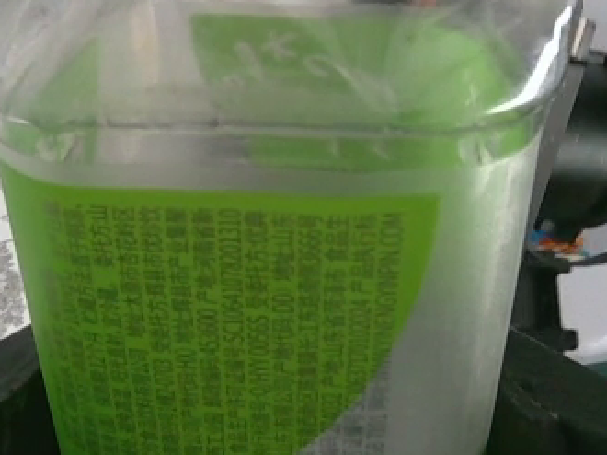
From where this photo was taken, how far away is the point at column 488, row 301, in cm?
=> 7.0
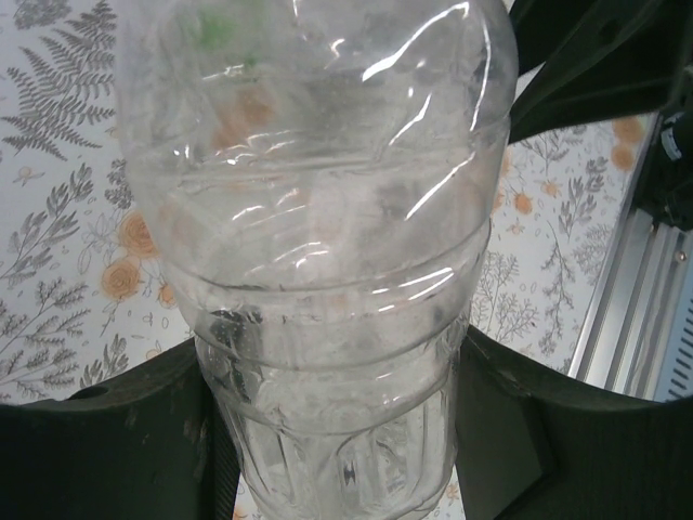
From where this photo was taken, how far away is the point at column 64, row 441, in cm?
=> 5.1
